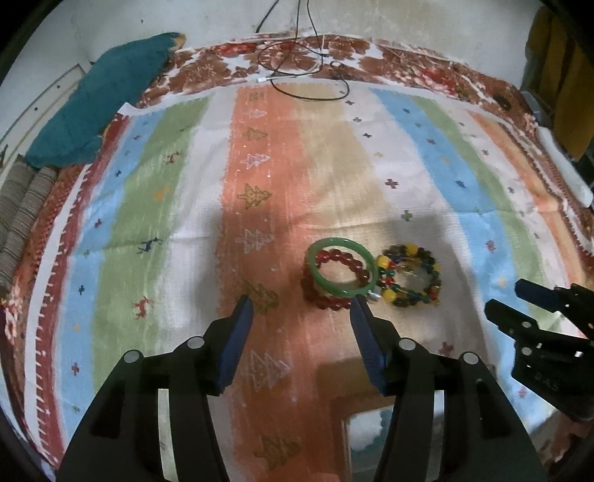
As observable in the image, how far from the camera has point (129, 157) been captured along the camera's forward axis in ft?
1.069

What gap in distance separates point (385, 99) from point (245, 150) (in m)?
0.365

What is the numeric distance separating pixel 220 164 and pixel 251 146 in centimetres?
5.7

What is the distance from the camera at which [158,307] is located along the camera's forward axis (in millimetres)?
204

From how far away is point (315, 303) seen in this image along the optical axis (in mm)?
216

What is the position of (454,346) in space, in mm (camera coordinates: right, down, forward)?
(170, 112, 193)

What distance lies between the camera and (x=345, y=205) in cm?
27.6

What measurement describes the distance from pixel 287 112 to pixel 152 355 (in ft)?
1.398

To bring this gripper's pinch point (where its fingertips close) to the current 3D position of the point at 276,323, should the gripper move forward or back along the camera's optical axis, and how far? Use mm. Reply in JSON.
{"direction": "forward", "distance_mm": 73}

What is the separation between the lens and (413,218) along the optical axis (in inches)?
10.55

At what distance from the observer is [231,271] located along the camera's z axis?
0.742 ft

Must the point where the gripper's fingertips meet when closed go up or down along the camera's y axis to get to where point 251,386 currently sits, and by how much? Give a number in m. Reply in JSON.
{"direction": "down", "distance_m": 0.090}

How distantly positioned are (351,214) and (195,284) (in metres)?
0.195

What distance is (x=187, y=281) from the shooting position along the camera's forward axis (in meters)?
0.219

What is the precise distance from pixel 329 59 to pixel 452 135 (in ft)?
1.385

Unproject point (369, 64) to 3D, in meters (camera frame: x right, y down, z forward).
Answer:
(0.214, -0.559, 0.519)

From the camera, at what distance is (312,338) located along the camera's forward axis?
19.9 cm

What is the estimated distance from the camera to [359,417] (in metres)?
0.160

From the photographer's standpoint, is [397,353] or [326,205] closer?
[397,353]

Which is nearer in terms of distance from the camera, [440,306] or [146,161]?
[440,306]

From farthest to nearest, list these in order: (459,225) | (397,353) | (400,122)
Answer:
(400,122) → (459,225) → (397,353)

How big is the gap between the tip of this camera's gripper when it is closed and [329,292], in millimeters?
91

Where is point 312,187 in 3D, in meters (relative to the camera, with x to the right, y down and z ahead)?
(0.015, -0.074, 0.288)

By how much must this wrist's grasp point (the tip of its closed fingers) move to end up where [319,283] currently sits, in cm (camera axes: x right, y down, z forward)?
(1.8, 0.3, 8.6)

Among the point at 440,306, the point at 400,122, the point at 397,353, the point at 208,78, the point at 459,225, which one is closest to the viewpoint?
the point at 397,353

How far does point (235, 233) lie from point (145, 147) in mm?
297
